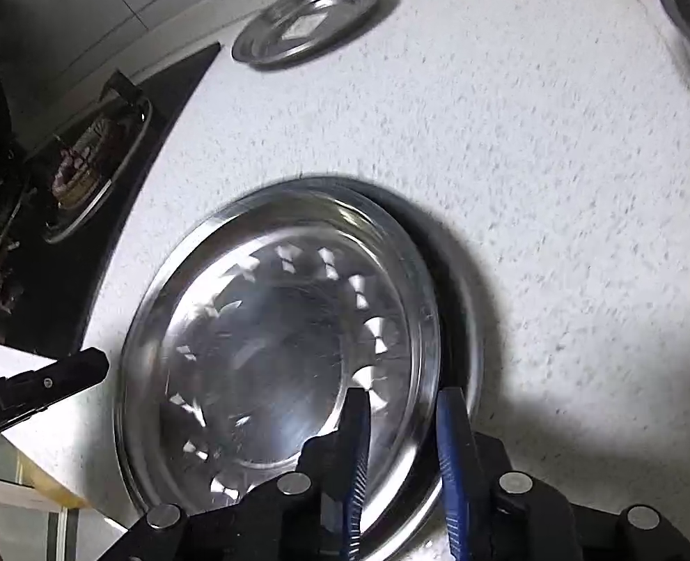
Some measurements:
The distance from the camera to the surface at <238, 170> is 29 cm.
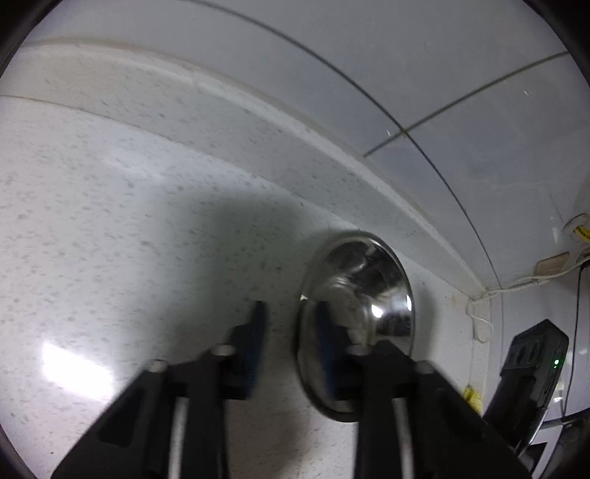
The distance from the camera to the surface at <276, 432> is 11 cm.
